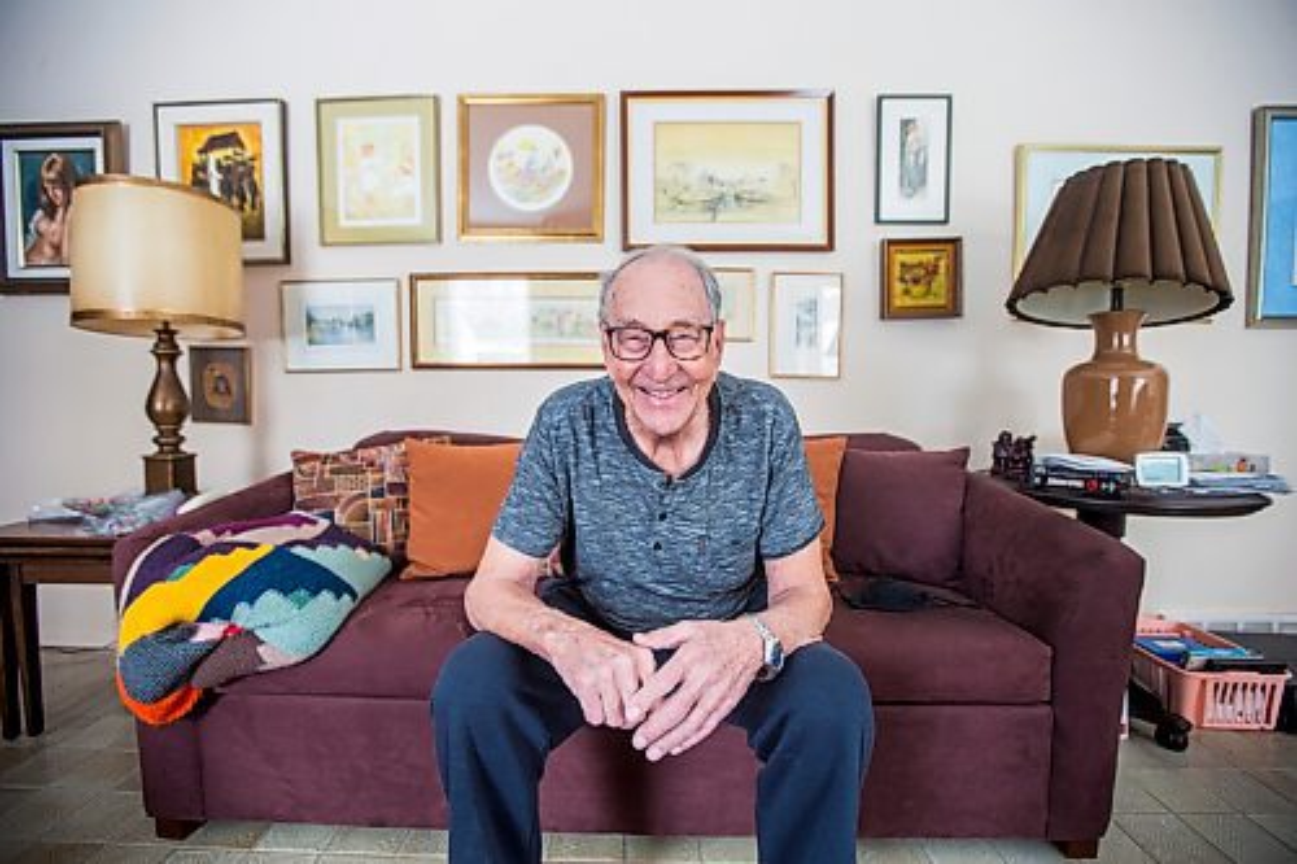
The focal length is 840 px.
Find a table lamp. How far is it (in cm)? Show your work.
Pixel: (156, 289)
Opposite edges: (141, 177), (188, 491)
Size in pixels = sqrt((188 - 141)^2 + (491 - 177)^2) = 317 px
Actual size: about 75.7 cm
Distance = focal length * actual size / size in pixels = 840 * 75.7 / 317 = 200.6 cm
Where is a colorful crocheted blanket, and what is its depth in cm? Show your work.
Pixel: (234, 605)
Opposite edges: (118, 662), (367, 543)
Size in pixels = sqrt((367 - 118)^2 + (662 - 543)^2) = 276 px
Actual size: about 52.2 cm
Distance = focal length * actual size / size in pixels = 840 * 52.2 / 276 = 158.9 cm
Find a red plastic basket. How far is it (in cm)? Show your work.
Pixel: (1207, 686)
Opposite edges: (1134, 649), (1277, 717)
Size in pixels = sqrt((1277 - 1134)^2 + (717 - 649)^2) = 158 px
Actual size: about 39.1 cm
Distance = focal length * actual size / size in pixels = 840 * 39.1 / 158 = 207.9 cm
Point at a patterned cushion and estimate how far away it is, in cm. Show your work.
Pixel: (359, 491)
Opposite edges: (294, 465), (408, 512)
Size in pixels = sqrt((408 - 294)^2 + (512 - 465)^2) = 123 px
Actual size: about 30.3 cm
Distance = focal length * actual size / size in pixels = 840 * 30.3 / 123 = 206.9 cm
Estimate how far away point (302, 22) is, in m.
2.49
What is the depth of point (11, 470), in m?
2.66
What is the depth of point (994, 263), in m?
2.53
